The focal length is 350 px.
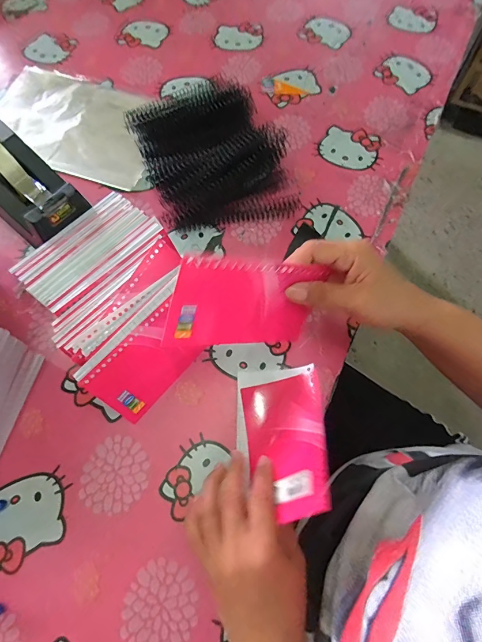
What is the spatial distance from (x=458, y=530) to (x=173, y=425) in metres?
0.242

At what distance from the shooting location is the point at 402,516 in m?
0.273

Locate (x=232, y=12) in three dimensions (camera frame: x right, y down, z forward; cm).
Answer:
(-1.5, -52.6, 59.8)

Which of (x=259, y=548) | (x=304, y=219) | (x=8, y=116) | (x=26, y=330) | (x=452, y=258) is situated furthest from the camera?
(x=452, y=258)

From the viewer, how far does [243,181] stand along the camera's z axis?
456 millimetres

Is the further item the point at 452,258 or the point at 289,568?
the point at 452,258

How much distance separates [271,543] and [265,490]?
1.44 inches

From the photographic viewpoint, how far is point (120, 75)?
544 mm

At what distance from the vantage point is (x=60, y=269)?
0.335 metres

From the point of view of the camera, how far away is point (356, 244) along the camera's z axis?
0.266 meters

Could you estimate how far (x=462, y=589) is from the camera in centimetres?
17.8

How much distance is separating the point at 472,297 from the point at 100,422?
144.4cm

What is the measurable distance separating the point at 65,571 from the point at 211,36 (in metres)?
0.745

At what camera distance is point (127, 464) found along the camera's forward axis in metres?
0.335

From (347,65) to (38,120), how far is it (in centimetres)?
47.2

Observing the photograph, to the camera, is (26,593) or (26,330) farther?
(26,330)

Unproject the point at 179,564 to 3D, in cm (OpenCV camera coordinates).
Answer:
(-5.4, 21.3, 30.6)

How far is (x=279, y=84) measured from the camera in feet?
1.742

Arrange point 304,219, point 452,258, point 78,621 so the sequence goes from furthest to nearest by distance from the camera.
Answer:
point 452,258 → point 304,219 → point 78,621

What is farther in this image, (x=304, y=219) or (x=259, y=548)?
(x=304, y=219)

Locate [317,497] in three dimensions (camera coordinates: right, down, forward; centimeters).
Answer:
(5.5, 12.7, 25.2)

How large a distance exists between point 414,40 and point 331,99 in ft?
0.632

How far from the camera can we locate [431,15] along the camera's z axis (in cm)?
59.6
